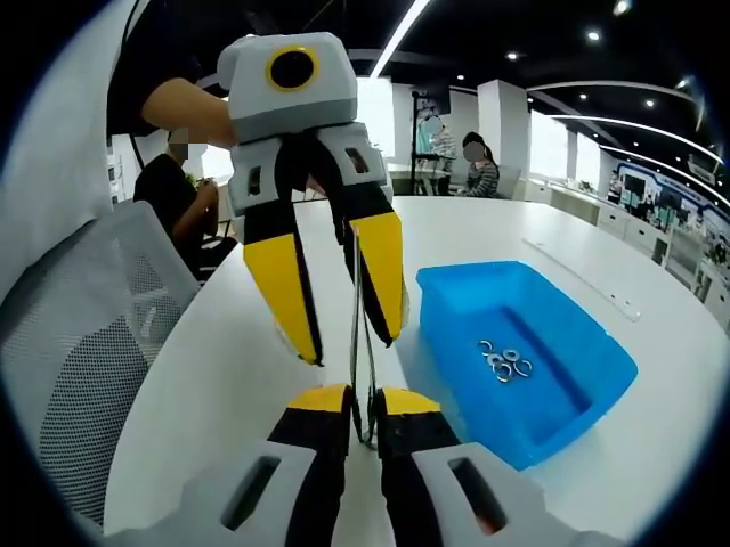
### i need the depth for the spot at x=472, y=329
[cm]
Maybe 19.9 centimeters.

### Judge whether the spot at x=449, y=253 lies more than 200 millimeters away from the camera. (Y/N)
Y

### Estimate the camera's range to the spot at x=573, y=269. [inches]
Somewhere near 11.7 inches.

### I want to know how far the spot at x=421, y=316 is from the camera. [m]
It's about 0.202 meters away.

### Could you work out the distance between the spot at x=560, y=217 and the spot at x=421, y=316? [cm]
Estimated: 86.8 centimeters.

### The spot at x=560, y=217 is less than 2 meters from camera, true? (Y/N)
Y

